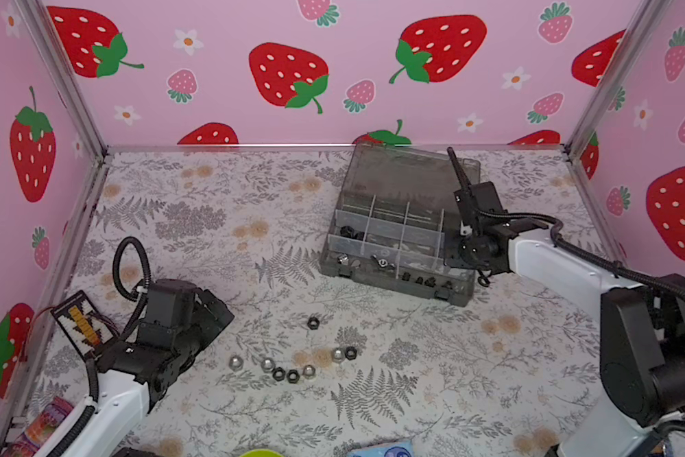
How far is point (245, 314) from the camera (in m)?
0.960
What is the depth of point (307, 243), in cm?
106.5
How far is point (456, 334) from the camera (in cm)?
93.2
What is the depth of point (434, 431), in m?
0.826
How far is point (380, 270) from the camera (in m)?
1.014
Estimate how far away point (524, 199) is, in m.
1.146
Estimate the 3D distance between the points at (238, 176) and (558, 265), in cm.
75.8
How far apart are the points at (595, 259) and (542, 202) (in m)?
0.613
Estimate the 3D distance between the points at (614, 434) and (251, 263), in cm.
67.2
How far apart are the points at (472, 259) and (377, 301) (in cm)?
23.6
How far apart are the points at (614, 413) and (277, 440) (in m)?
0.501
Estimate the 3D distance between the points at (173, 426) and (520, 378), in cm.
60.5
